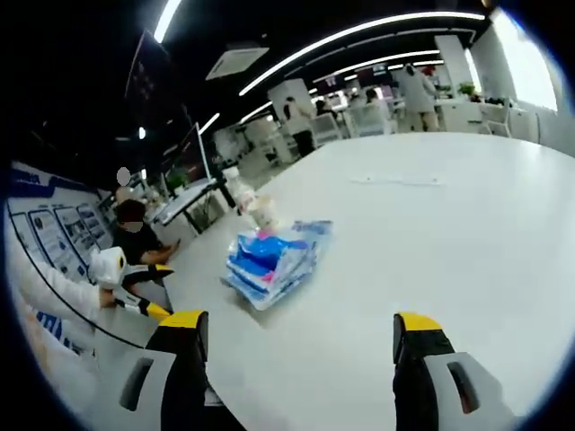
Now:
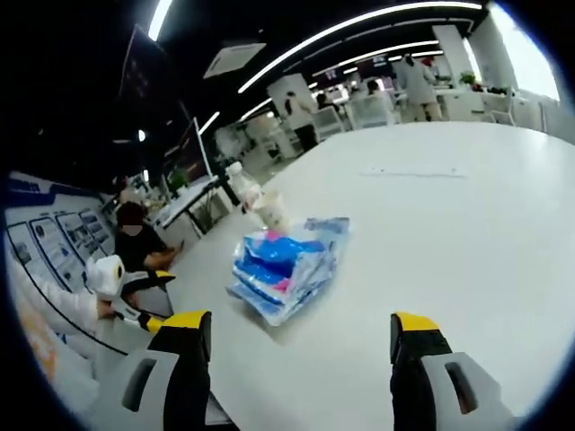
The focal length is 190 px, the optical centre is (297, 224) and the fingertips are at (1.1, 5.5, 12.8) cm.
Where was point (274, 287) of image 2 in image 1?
[261, 278]
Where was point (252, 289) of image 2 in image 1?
[243, 280]
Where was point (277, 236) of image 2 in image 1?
[267, 235]
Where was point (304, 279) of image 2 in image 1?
[288, 272]
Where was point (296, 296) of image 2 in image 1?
[279, 286]
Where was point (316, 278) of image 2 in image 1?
[298, 272]
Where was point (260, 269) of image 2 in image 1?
[250, 263]
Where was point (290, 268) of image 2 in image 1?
[275, 261]
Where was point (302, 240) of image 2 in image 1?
[289, 239]
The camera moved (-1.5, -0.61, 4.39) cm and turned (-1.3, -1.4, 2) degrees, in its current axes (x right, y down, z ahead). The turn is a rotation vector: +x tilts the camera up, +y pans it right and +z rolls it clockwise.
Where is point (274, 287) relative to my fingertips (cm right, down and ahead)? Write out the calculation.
In image 1: (261, 278)
Lens distortion: small
Corrected for the turn = (261, 278) rotated by (1.3, 1.4, -2) degrees = (268, 274)
Shift in y = 274 - 287 = -13 px
Pixels from centre = 274 - 224 = 50 px
Depth = (focal length * move down - pixels from centre * move ahead) / shift = (190 * (-0.61) - 50 * 4.39) / (-13) = (-115.9 - 219.5) / (-13) = -335.4 / (-13) = 25.8 cm
Right of the camera ~ -3.2 cm
Down from the camera ~ 9.0 cm
Offset = (right, down, depth) - fingertips = (-3.2, 9.0, 25.8) - (1.1, 5.5, 12.8) = (-4.3, 3.5, 13.0) cm
Between the fingers? no
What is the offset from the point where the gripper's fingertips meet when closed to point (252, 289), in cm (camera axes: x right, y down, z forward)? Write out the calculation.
In image 1: (243, 280)
Lens distortion: too large to triangulate
Depth by eye ~ 26.3 cm
Right of the camera ~ -6.5 cm
Down from the camera ~ 9.7 cm
Offset = (right, down, depth) - fingertips = (-6.5, 9.7, 26.3) - (1.1, 5.5, 12.8) = (-7.6, 4.2, 13.5) cm
Between the fingers? no
